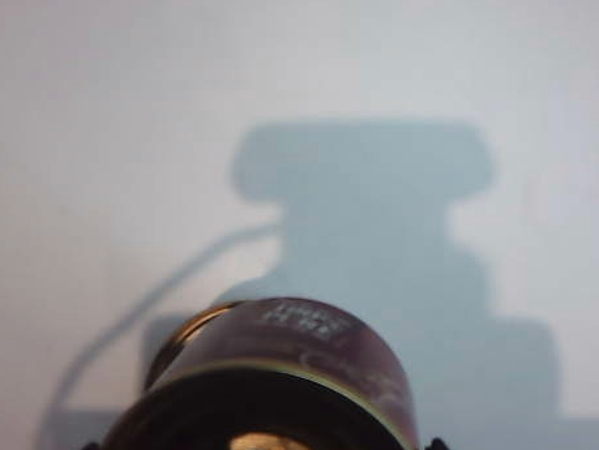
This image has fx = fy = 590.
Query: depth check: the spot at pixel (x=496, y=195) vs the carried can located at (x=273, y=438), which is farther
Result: the spot at pixel (x=496, y=195)
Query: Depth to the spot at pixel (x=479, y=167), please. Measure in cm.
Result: 19.5 cm
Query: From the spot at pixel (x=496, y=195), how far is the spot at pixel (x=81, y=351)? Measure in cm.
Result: 14.6 cm
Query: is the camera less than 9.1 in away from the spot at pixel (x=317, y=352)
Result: yes
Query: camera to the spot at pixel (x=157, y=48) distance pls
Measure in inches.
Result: 8.2 in
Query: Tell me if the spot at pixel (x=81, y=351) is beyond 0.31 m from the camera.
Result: no
